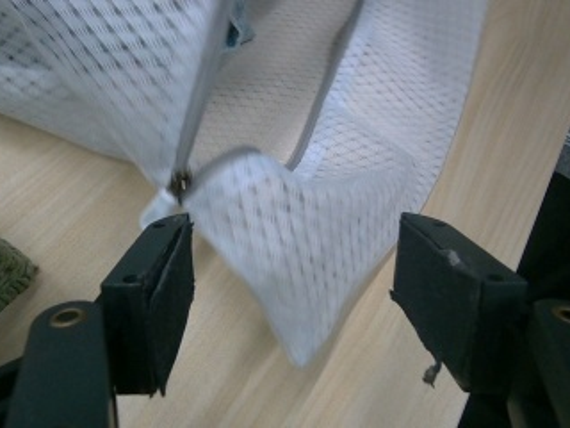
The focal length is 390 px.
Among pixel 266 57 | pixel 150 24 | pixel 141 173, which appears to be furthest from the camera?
pixel 266 57

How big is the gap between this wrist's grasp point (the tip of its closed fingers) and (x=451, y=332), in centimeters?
4.8

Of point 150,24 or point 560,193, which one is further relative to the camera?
point 560,193

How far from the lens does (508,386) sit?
72mm

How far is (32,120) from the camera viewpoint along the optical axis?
19.0 cm

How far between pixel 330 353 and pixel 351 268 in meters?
0.038

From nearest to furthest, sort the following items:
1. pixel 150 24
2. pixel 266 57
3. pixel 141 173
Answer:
pixel 150 24, pixel 141 173, pixel 266 57

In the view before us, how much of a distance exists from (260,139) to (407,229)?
0.423 ft

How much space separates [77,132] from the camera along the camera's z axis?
18.9cm

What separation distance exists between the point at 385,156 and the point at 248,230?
0.095 m

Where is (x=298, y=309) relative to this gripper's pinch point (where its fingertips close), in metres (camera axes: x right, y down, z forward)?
(0.002, 0.032, 0.048)

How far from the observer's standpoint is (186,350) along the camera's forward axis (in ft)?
0.531

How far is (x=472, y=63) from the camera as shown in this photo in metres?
0.249

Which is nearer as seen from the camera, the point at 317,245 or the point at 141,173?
the point at 317,245

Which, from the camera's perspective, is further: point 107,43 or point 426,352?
point 426,352

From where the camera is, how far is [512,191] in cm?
21.6

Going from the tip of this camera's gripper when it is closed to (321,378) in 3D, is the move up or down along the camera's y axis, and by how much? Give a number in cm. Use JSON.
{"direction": "down", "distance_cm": 6.2}

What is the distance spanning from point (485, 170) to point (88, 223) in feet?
0.696

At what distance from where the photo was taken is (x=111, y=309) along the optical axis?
0.218ft

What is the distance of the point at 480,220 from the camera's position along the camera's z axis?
0.206 meters

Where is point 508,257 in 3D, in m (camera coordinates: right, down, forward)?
(0.112, 0.022, 0.198)

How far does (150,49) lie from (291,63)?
12.2 cm

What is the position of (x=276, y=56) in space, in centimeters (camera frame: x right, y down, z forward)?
(-0.5, -9.7, 23.8)

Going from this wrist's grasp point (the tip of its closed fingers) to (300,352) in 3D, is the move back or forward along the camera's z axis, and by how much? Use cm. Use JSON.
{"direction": "forward", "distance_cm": 4.8}

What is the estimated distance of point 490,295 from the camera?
0.071m

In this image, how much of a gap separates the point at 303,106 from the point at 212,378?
151 millimetres

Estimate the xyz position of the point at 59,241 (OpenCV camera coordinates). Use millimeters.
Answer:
(-106, 13, 176)
